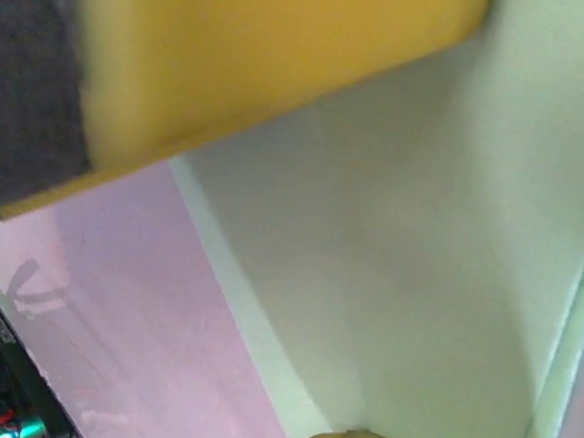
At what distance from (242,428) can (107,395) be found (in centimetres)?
10.0

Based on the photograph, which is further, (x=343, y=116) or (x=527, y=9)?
(x=343, y=116)

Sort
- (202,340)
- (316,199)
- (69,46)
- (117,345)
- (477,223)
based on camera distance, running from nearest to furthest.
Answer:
(69,46) < (477,223) < (316,199) < (202,340) < (117,345)

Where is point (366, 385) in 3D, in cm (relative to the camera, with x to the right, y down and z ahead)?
(1.2, 2.7, 8.7)

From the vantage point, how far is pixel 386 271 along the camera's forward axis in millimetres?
79

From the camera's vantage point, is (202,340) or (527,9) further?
(202,340)

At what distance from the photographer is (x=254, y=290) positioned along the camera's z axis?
109mm

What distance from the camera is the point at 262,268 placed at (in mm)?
105

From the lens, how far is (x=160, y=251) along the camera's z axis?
14.1cm

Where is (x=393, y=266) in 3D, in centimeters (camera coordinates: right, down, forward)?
(1.4, 0.7, 7.7)

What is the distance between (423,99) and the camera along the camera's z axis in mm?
68

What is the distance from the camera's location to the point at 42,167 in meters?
0.04

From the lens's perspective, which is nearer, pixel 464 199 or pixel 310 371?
pixel 464 199

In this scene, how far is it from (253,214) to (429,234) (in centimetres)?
4.1

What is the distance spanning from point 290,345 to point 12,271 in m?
0.24

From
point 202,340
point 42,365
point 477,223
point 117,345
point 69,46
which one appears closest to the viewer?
point 69,46

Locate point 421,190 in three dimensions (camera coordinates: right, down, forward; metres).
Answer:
(0.017, -0.004, 0.071)

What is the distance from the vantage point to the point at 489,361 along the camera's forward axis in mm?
67

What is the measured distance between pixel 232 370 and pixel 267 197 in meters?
0.05

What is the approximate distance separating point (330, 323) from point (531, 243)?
4.0 cm

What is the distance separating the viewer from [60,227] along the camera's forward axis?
0.21 m

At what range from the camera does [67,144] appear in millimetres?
38
